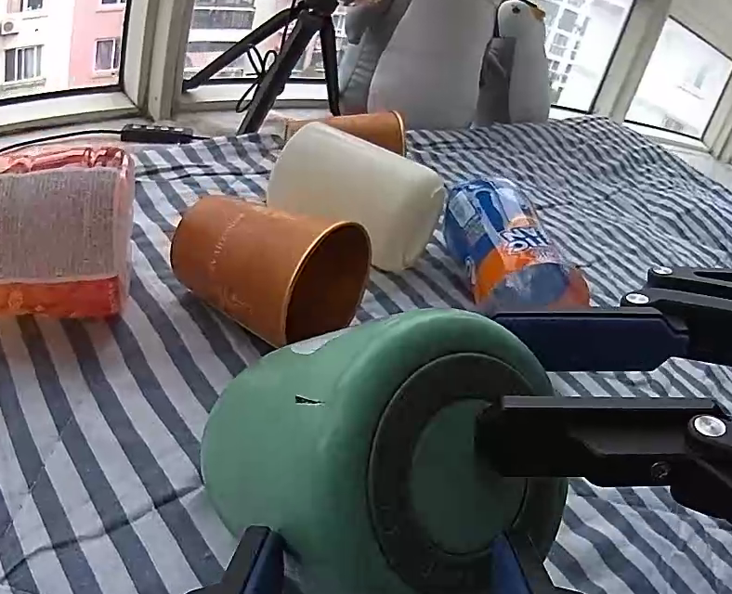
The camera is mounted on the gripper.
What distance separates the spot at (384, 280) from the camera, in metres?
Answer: roughly 0.36 metres
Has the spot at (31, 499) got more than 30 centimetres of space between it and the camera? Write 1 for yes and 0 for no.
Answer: 0
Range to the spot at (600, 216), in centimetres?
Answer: roughly 57 centimetres
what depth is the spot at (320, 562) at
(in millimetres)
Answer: roughly 103 millimetres
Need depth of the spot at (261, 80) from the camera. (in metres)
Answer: roughly 0.52 metres
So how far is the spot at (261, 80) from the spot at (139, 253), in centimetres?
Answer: roughly 27 centimetres
